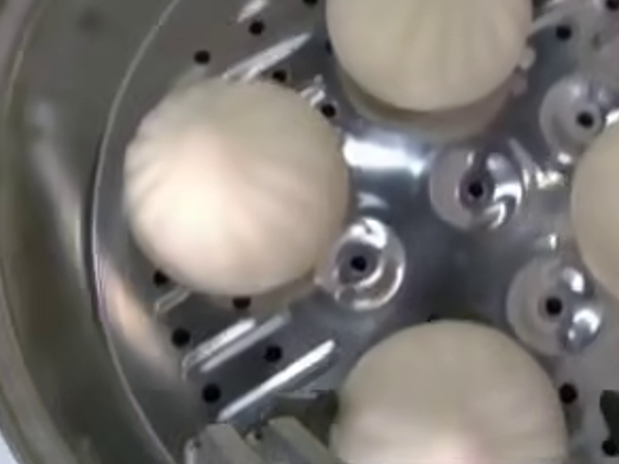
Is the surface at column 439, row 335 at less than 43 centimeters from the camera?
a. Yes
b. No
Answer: a. Yes
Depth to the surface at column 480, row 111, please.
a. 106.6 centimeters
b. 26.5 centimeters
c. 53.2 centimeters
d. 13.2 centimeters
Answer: b. 26.5 centimeters
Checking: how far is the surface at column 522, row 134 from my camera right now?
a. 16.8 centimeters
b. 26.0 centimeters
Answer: b. 26.0 centimeters
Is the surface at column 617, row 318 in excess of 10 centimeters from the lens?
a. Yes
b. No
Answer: a. Yes
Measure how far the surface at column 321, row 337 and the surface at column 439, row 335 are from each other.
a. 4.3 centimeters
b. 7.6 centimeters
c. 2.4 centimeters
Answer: a. 4.3 centimeters
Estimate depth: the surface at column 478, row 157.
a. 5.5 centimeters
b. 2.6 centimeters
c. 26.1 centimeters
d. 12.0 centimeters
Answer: c. 26.1 centimeters
